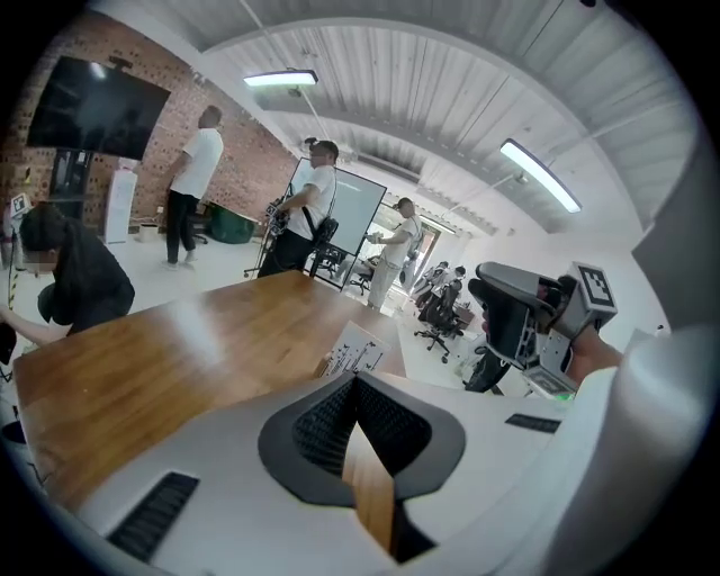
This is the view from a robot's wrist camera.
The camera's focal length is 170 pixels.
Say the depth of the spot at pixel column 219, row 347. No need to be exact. around 26 centimetres
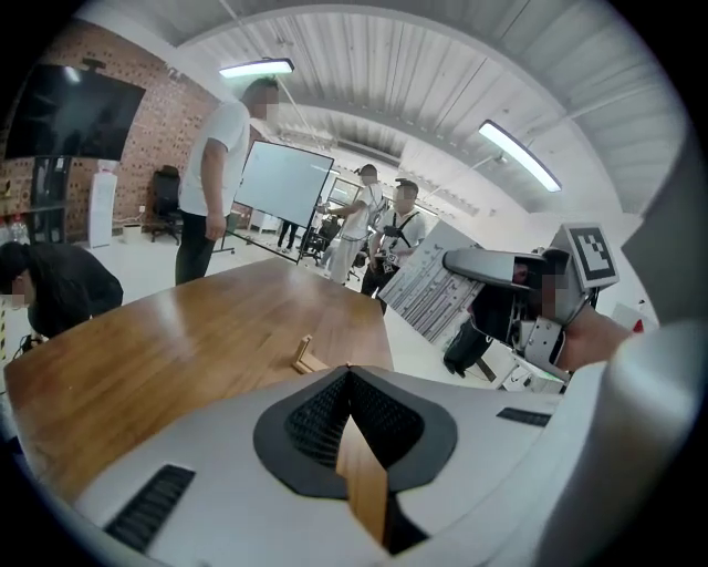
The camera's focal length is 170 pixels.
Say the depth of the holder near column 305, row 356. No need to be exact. around 32 centimetres
